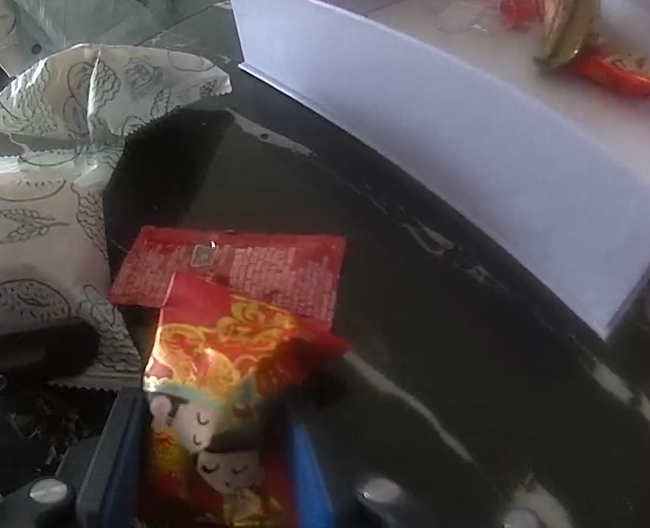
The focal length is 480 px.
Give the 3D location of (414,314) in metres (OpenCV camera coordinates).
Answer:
(0.029, 0.016, 0.153)

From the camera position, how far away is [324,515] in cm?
7.6

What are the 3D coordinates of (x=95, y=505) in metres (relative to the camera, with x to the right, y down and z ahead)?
(-0.037, 0.042, 0.067)

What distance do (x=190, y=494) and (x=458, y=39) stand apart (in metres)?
0.269

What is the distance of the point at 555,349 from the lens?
14.2 centimetres

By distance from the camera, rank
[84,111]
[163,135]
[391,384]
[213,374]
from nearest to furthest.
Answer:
[213,374], [391,384], [84,111], [163,135]

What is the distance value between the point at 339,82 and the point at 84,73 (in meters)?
0.107

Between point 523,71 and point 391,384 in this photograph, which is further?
point 523,71

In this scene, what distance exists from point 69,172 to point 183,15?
739 mm

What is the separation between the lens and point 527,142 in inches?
5.22

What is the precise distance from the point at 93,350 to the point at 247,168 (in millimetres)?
104

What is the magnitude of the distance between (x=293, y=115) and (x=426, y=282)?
109 millimetres

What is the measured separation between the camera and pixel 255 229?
0.178 meters

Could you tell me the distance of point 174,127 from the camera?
0.732 feet

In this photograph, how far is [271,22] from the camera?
20.2 centimetres

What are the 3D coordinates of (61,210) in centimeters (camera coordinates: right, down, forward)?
(-8.6, -1.8, 14.0)

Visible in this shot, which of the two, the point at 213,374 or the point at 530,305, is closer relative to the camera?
the point at 213,374

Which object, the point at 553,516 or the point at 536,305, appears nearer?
the point at 553,516

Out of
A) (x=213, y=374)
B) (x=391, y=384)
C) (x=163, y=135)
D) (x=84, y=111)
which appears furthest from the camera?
(x=163, y=135)

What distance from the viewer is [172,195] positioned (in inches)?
7.56

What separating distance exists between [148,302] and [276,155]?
0.291ft

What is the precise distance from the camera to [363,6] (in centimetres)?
27.5

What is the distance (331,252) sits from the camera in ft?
0.535
